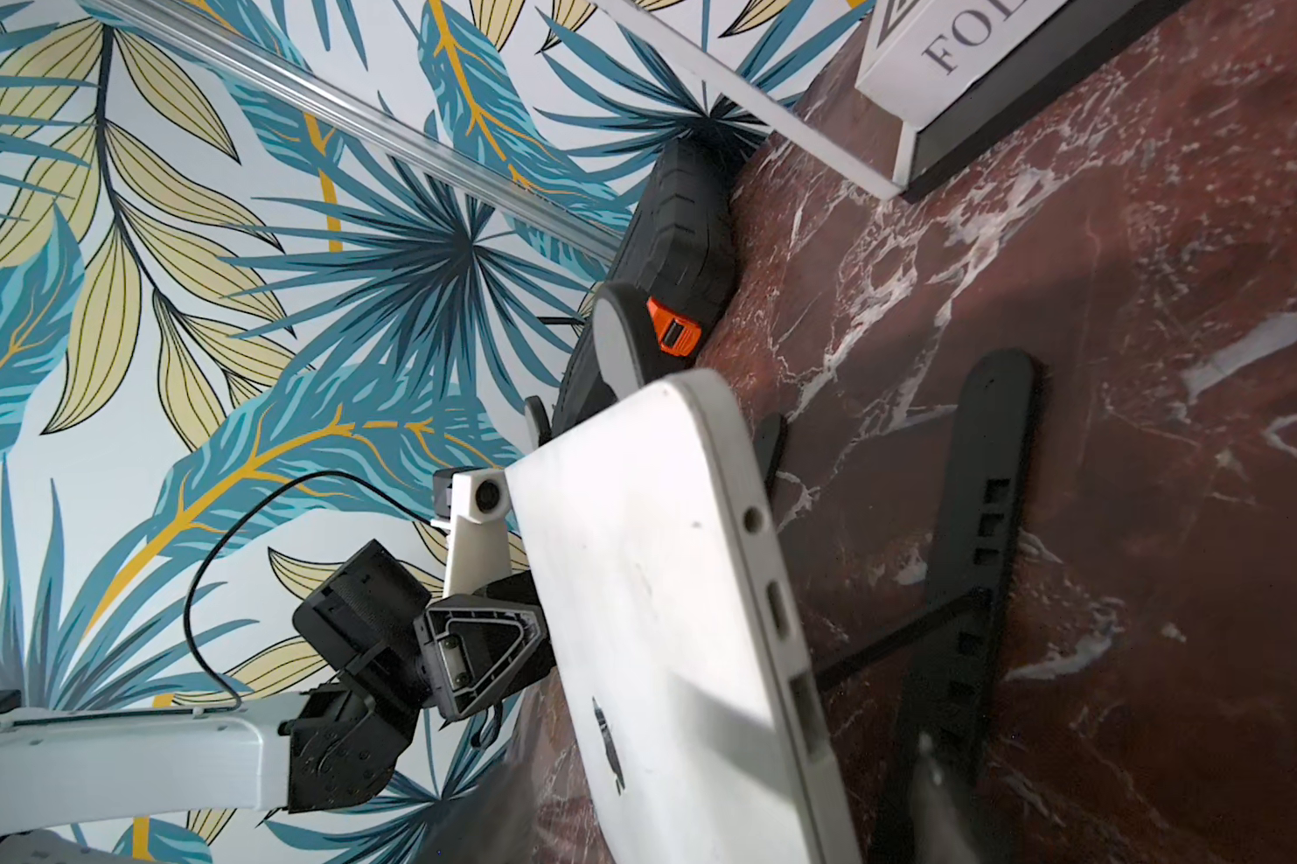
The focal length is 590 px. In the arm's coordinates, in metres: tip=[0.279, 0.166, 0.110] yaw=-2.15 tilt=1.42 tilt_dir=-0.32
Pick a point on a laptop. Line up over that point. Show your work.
Laptop: at (640, 496)
Where the gripper would land: (741, 797)
Offset right in the image ≈ 0.012 m (measured parallel to the ground, though from here the point appears left of the landing spot)
Offset up in the image ≈ 0.040 m
Image right, in the arm's axes = (cos(yaw), sin(yaw)) = (cos(-2.15), sin(-2.15)) = (-0.547, -0.837)
Image up, in the arm's axes = (-sin(yaw), cos(yaw)) = (0.837, -0.547)
Move = offset right × image right + offset up × image up = 0.012 × (-0.547, -0.837) + 0.040 × (0.837, -0.547) = (0.027, -0.032) m
Target = tip + move = (0.279, 0.166) + (0.027, -0.032) = (0.306, 0.134) m
Length of the move = √(0.027² + (-0.032)²) = 0.042 m
Lined up before the move (within 0.02 m)? 0.042 ≥ 0.02, so no
